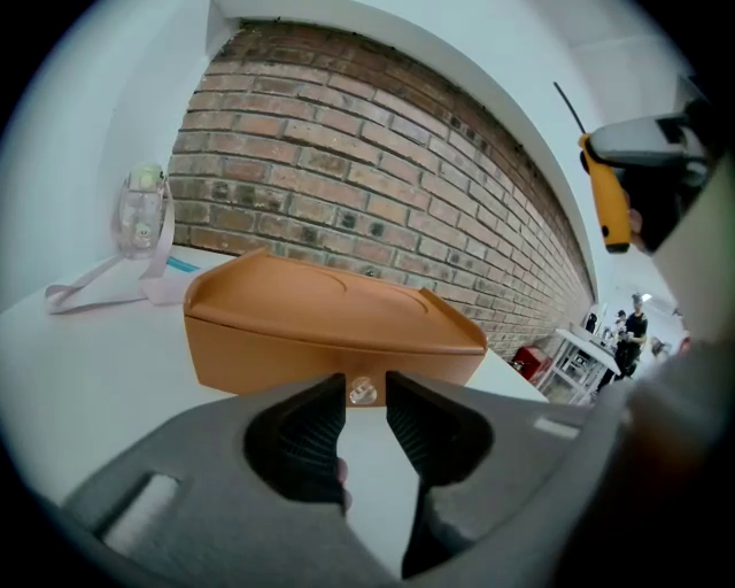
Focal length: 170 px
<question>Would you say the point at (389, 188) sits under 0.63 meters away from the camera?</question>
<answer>Yes</answer>
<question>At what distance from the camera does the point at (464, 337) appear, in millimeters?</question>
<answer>159 millimeters</answer>
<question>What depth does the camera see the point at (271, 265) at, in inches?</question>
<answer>7 inches</answer>
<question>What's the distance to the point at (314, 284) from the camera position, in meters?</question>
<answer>0.17 meters</answer>
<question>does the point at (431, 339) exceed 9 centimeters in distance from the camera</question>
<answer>Yes</answer>
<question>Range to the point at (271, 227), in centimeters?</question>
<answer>37 centimeters</answer>
